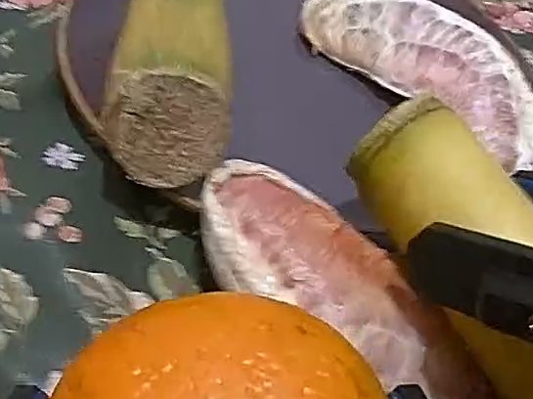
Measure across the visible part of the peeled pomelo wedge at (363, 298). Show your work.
True span ~ 8.4 cm
Edge pixels: (201, 198), (480, 371)
Apparent span = sqrt((480 - 201)**2 + (371 - 198)**2) = 328 px
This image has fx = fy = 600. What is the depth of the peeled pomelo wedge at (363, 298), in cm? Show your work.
Distance from the camera = focal length * true span / apparent span = 600 * 8.4 / 328 = 15.4 cm
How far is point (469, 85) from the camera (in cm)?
20.8
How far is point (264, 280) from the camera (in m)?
0.142
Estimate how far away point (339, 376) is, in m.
0.094
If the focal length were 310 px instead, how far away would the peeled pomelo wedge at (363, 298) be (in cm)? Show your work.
Distance from the camera = focal length * true span / apparent span = 310 * 8.4 / 328 = 7.9 cm
